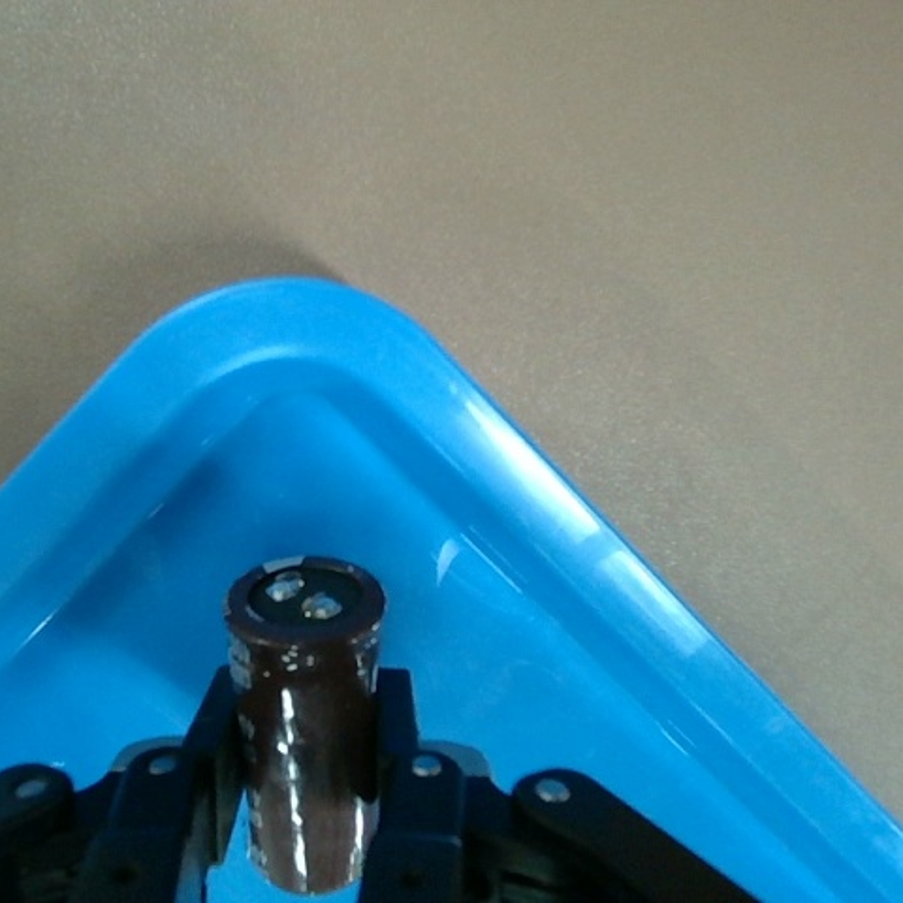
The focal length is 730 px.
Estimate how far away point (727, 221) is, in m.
0.152
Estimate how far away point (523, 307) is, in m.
0.154
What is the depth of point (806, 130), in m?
0.149
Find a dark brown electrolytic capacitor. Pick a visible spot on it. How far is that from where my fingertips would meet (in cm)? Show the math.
Where the fingertips would meet: pixel (312, 735), depth ≈ 16.4 cm
Dark brown electrolytic capacitor: pixel (303, 616), depth ≈ 13.1 cm
Ahead = object depth − fingertip depth = 13.1 − 16.4 = -3.3 cm
Right of the fingertips ≈ 0.1 cm
Down from the fingertips ≈ -3.4 cm
Total distance = √(ahead² + right² + down²) = √((-3.3)² + 0.1² + (-3.4)²) = 4.7 cm
